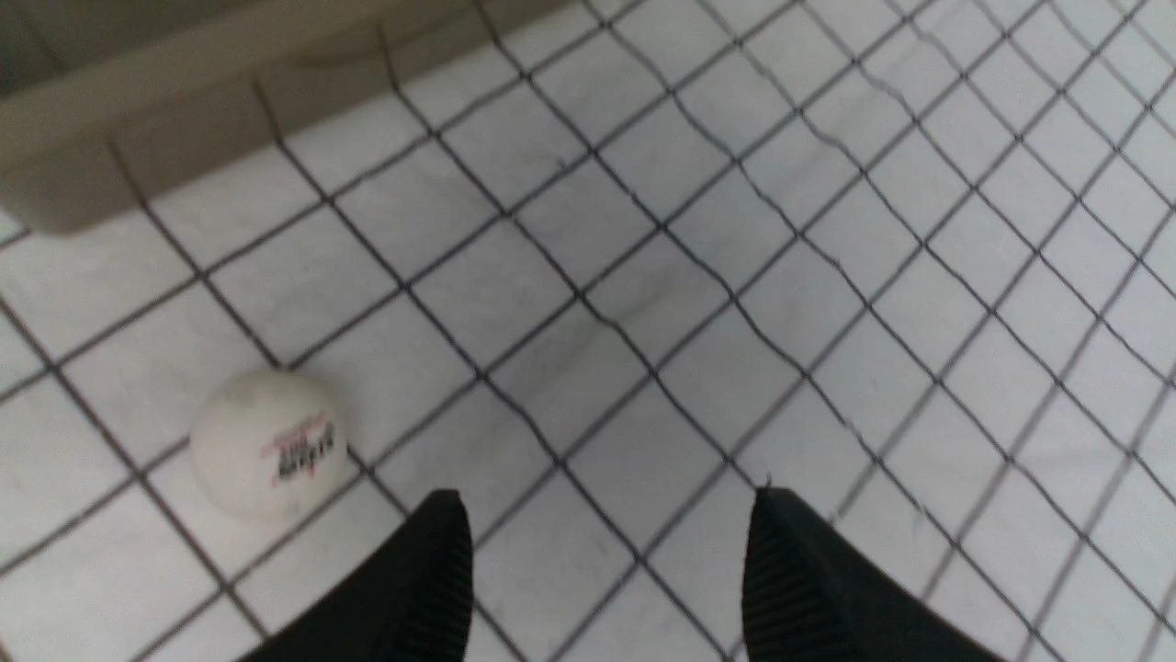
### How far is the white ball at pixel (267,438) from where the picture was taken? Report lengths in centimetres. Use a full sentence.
The white ball at pixel (267,438) sits 21.5 cm from the camera.

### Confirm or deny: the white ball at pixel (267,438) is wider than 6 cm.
nope

